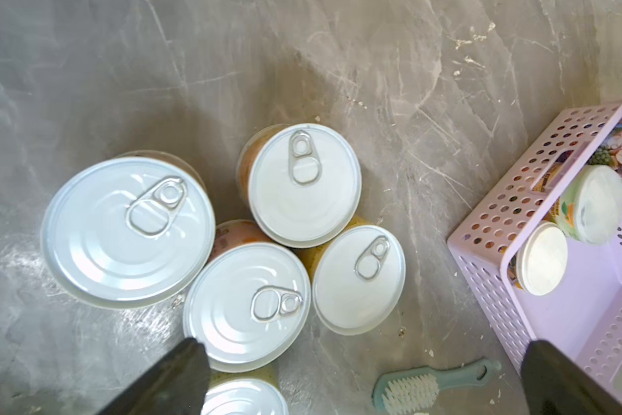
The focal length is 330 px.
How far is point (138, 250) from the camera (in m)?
0.174
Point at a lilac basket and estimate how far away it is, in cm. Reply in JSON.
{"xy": [613, 316], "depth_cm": 50.2}
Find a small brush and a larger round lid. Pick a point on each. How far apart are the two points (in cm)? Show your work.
Small brush: pixel (405, 390), depth ≈ 32.8 cm
Larger round lid: pixel (126, 233), depth ≈ 17.1 cm
Difference in the image plane ≈ 23.9 cm
Depth difference = 32.8 − 17.1 = 15.7 cm
Straight-line distance = √(difference in the image plane² + depth difference²) = √(23.9² + 15.7²) = 28.6 cm
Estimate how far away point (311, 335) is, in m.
0.291
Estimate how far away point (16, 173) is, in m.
0.194
